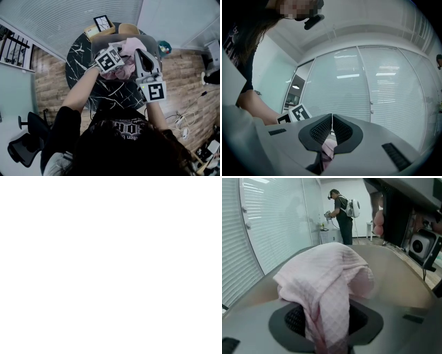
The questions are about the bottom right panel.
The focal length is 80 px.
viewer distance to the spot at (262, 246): 41.7 centimetres.
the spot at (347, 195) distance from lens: 267.6 centimetres.
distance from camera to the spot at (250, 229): 30.1 centimetres.
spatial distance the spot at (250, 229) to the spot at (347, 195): 388.9 centimetres.
